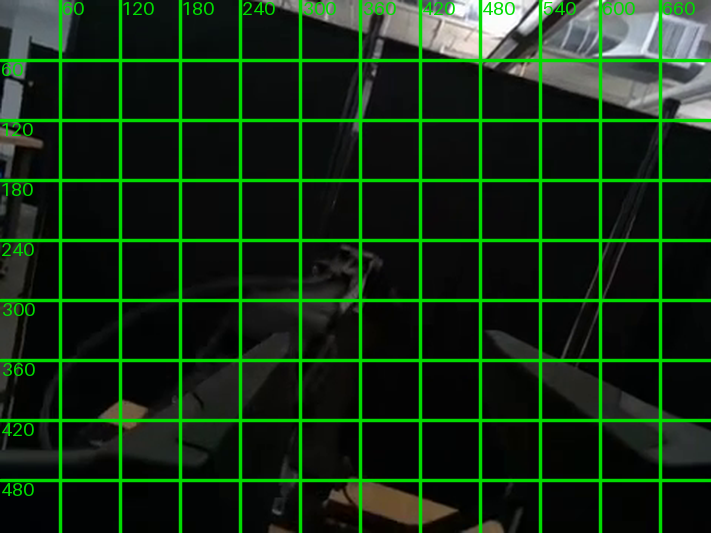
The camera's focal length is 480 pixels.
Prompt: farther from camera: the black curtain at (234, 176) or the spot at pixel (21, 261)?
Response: The spot at pixel (21, 261).

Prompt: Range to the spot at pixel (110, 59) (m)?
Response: 1.34 meters.

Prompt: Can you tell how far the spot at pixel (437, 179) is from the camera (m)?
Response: 1.35 meters.

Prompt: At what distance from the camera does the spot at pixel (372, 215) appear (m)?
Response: 1.37 meters.

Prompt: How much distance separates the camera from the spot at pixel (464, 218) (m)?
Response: 1.36 meters.

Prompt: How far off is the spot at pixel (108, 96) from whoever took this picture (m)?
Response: 1.35 meters.

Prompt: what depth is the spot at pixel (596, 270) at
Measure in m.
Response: 1.37 meters.

